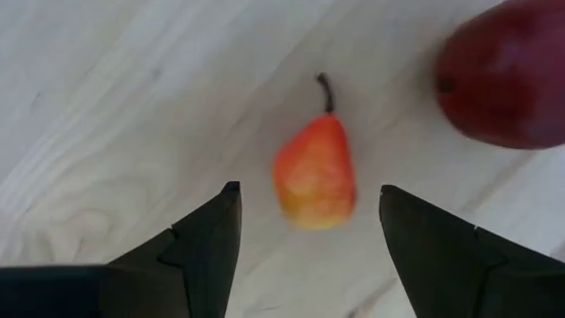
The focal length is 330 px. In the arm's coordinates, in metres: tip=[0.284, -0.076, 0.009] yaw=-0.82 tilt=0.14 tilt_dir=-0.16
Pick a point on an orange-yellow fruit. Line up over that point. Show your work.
Orange-yellow fruit: at (313, 173)
Going straight down, the gripper lands at: (309, 196)
Error right in the picture ≈ 0.000 m
Error up in the picture ≈ 0.011 m
Picture right, in the arm's axes = (cos(yaw), sin(yaw)) = (cos(-0.82), sin(-0.82)) = (0.682, -0.731)
Picture up, in the arm's axes = (-sin(yaw), cos(yaw)) = (0.731, 0.682)
Move = error right × picture right + error up × picture up = 0.000 × (0.682, -0.731) + 0.011 × (0.731, 0.682) = (0.008, 0.008) m
New position = tip + move = (0.284, -0.076) + (0.008, 0.008) = (0.292, -0.068) m
Distance to move = √(0.008² + 0.008²) = 0.011 m
Lined up to begin with (within 0.02 m)? 0.011 < 0.02, so yes
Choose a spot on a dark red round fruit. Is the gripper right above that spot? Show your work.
Dark red round fruit: at (516, 67)
Going straight down, the gripper lands at: (309, 196)
Error right in the picture ≈ 0.049 m
Error up in the picture ≈ 0.043 m
Picture right, in the arm's axes = (cos(yaw), sin(yaw)) = (cos(-0.82), sin(-0.82)) = (0.682, -0.731)
Picture up, in the arm's axes = (-sin(yaw), cos(yaw)) = (0.731, 0.682)
Move = error right × picture right + error up × picture up = 0.049 × (0.682, -0.731) + 0.043 × (0.731, 0.682) = (0.065, -0.006) m
New position = tip + move = (0.284, -0.076) + (0.065, -0.006) = (0.349, -0.082) m
Distance to move = √(0.065² + (-0.006)²) = 0.065 m
Lined up (within 0.02 m)? 0.065 ≥ 0.02, so no
